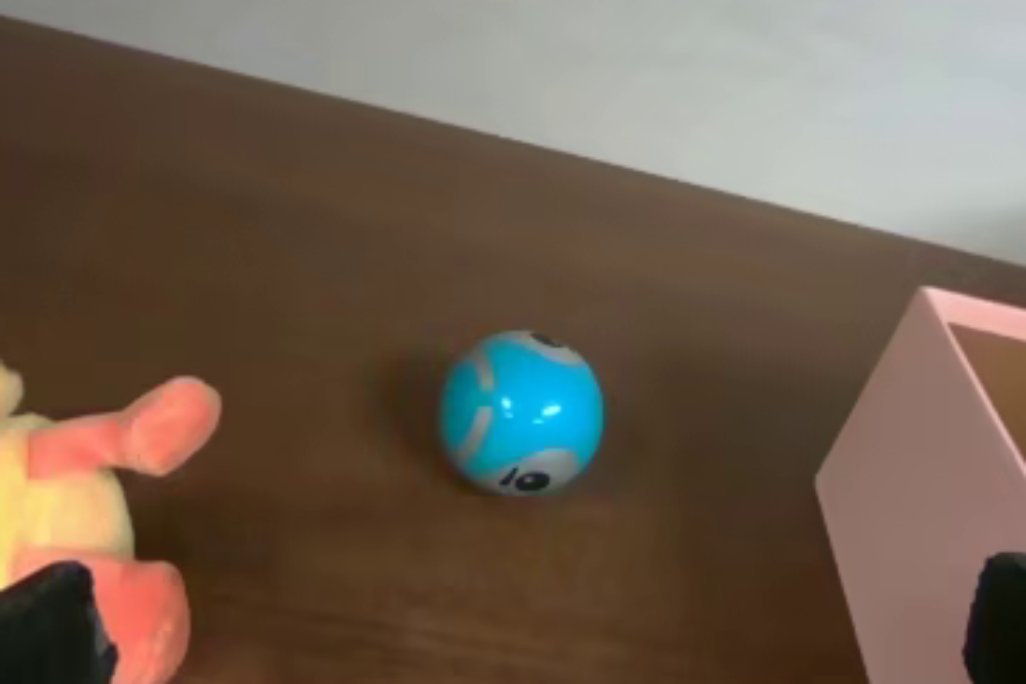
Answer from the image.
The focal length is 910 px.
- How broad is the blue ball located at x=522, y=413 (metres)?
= 0.057
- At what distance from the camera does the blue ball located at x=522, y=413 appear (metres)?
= 0.310
